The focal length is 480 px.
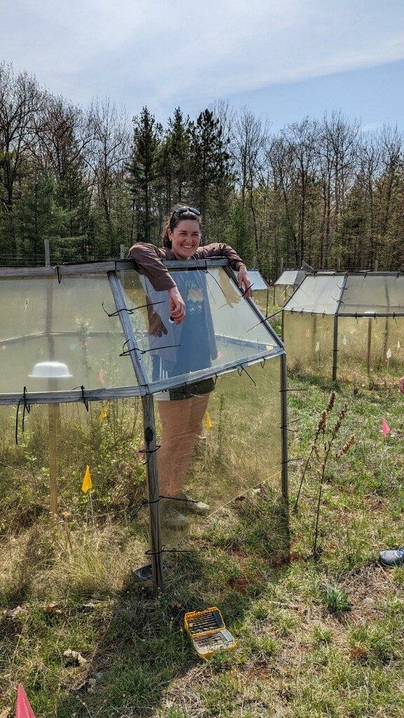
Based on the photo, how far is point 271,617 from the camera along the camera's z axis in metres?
2.77

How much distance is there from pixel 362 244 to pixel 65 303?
3204 cm

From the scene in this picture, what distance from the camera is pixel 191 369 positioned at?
121 inches

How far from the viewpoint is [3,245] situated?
21.9 m

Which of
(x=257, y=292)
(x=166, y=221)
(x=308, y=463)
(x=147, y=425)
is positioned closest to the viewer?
(x=147, y=425)

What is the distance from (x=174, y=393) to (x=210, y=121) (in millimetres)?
33719

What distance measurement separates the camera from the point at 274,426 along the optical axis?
3918mm

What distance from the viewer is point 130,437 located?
11.1ft

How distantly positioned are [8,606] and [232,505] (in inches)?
70.3

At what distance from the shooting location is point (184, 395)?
3.06 metres

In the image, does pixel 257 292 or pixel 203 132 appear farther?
pixel 203 132

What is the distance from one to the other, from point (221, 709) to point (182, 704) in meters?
0.18

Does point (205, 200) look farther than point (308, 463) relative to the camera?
Yes

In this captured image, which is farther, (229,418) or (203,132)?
(203,132)

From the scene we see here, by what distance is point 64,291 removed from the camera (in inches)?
122

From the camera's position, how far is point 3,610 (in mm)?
2795

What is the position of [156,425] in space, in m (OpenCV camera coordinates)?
(-0.29, 0.42, 3.06)

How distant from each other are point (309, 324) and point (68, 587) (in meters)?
6.93

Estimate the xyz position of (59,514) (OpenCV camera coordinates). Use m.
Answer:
(-0.96, 1.05, 3.28)

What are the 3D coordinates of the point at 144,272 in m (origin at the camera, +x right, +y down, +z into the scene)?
(-0.35, -0.52, 2.93)

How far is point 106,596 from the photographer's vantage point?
287 centimetres

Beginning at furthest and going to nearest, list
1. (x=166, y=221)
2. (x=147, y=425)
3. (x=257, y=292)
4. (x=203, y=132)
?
(x=203, y=132) → (x=257, y=292) → (x=166, y=221) → (x=147, y=425)

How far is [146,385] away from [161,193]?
1249 inches
